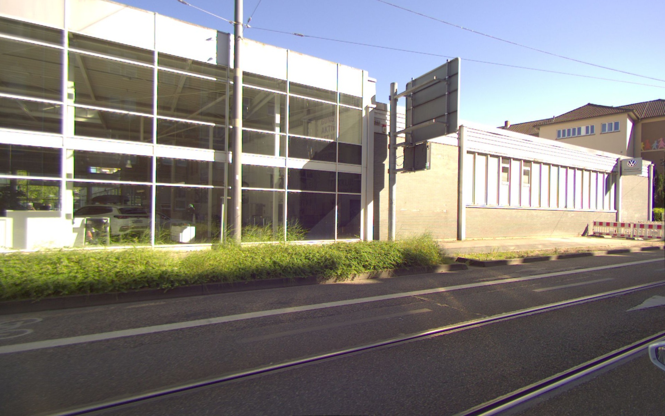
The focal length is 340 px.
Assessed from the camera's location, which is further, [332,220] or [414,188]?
[414,188]

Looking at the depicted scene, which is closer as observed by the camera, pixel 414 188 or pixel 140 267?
pixel 140 267

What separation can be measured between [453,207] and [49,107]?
73.5 feet

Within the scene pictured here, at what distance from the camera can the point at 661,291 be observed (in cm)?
676

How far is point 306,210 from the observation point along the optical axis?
17483 mm

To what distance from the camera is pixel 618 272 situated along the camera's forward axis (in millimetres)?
8695

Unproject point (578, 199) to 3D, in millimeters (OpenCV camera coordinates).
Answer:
(17025, -720, 23861)

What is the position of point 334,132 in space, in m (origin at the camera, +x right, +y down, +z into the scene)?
(-0.01, -2.99, 13.64)

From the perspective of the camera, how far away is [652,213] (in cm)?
3008

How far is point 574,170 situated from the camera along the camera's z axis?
2353 centimetres

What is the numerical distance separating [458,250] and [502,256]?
135 cm

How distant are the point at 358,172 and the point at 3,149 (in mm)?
29422

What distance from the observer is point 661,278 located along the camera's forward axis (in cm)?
804

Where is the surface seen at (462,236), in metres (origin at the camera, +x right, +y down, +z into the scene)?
(6.60, 1.28, 17.62)

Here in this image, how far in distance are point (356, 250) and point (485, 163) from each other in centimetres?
1336

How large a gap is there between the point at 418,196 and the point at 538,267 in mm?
7179

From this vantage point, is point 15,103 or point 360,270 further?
point 15,103

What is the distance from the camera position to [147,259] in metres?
6.19

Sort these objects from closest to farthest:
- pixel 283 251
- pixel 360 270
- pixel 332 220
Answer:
pixel 283 251
pixel 360 270
pixel 332 220

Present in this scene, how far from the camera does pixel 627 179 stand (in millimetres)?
27646

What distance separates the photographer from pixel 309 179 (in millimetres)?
17118

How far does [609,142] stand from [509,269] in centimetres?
4703

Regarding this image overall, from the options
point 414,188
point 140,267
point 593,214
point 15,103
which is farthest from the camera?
point 593,214
